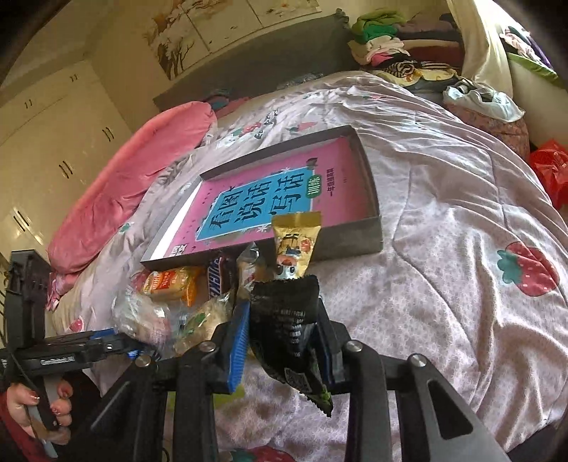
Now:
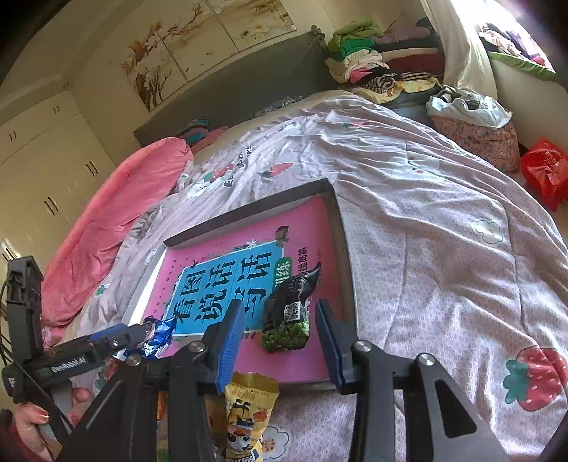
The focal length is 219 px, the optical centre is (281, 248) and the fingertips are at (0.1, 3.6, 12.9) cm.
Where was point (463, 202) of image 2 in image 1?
[455, 147]
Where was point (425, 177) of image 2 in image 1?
[428, 132]
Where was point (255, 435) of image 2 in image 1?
[300, 267]
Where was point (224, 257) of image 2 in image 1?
[260, 180]
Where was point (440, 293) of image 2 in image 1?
[437, 202]
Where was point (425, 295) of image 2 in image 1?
[426, 200]
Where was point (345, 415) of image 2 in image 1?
[370, 277]
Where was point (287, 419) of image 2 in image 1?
[321, 282]
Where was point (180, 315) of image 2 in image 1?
[218, 223]
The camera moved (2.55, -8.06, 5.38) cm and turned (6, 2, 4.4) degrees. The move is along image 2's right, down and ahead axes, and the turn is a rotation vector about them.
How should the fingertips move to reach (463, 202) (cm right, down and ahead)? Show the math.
In image 1: (455, 147)
Lens distortion: too large to triangulate
Depth by eye ≈ 16.1 cm
Right of the camera ≈ 18.5 cm
Down from the camera ≈ -4.7 cm
Offset = (right, down, depth) - fingertips = (18.5, -4.7, 16.1) - (0.1, 3.6, 12.9) = (18.4, -8.3, 3.2) cm
Between the fingers? no
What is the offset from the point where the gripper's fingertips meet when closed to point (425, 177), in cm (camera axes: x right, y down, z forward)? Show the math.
In image 1: (428, 132)
Lens distortion: too large to triangulate
Depth by eye ≈ 21.5 cm
Right of the camera ≈ 17.7 cm
Down from the camera ≈ -8.8 cm
Offset = (right, down, depth) - fingertips = (17.7, -8.8, 21.5) - (0.1, 3.6, 12.9) = (17.6, -12.4, 8.6) cm
Between the fingers? no
